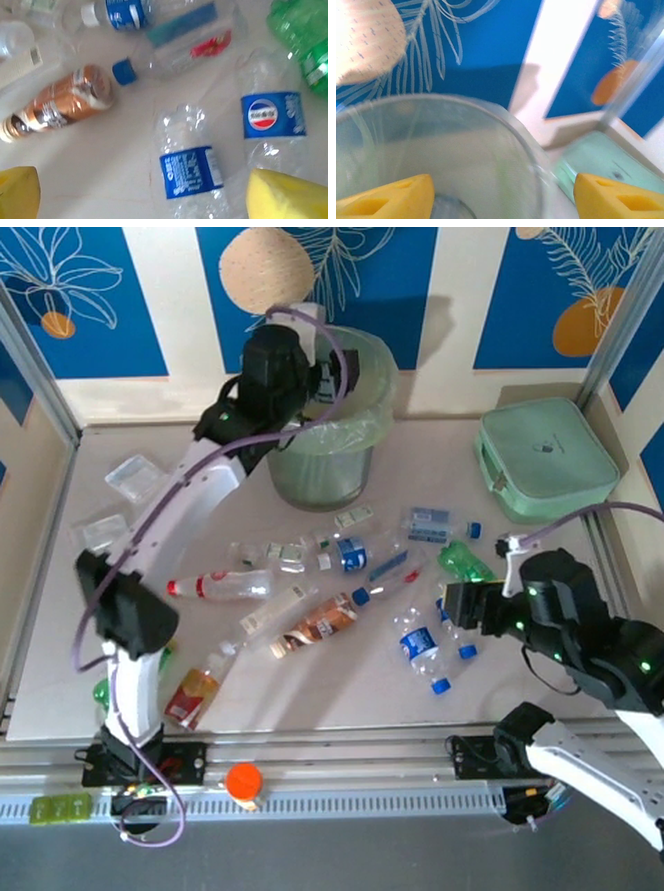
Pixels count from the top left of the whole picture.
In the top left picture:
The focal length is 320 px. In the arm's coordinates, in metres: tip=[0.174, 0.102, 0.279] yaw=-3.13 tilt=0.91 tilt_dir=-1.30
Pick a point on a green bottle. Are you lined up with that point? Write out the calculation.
Green bottle: pixel (322, 57)
Going straight down, the gripper lands at: (219, 197)
Error right in the picture ≈ 0.106 m
Error up in the picture ≈ 0.120 m
Picture right, in the arm's axes = (cos(yaw), sin(yaw)) = (cos(-3.13), sin(-3.13)) = (-1.000, -0.012)
Picture up, in the arm's axes = (-sin(yaw), cos(yaw)) = (0.012, -1.000)
Move = error right * picture right + error up * picture up = 0.106 * (-1.000, -0.012) + 0.120 * (0.012, -1.000) = (-0.105, -0.121) m
Goal = tip + move = (0.174, 0.102) + (-0.105, -0.121) = (0.069, -0.019) m
Length of the move = sqrt((-0.105)^2 + (-0.121)^2) = 0.160 m
Lined up (within 0.02 m)? 0.160 >= 0.02, so no
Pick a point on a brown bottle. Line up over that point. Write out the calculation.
Brown bottle: pixel (55, 104)
Going straight down, the gripper lands at: (219, 197)
Error right in the picture ≈ -0.176 m
Error up in the picture ≈ 0.101 m
Picture right, in the arm's axes = (cos(yaw), sin(yaw)) = (cos(-3.13), sin(-3.13)) = (-1.000, -0.012)
Picture up, in the arm's axes = (-sin(yaw), cos(yaw)) = (0.012, -1.000)
Move = error right * picture right + error up * picture up = -0.176 * (-1.000, -0.012) + 0.101 * (0.012, -1.000) = (0.177, -0.099) m
Goal = tip + move = (0.174, 0.102) + (0.177, -0.099) = (0.351, 0.003) m
Length of the move = sqrt(0.177^2 + (-0.099)^2) = 0.203 m
Lined up already (within 0.02 m)? 0.203 >= 0.02, so no
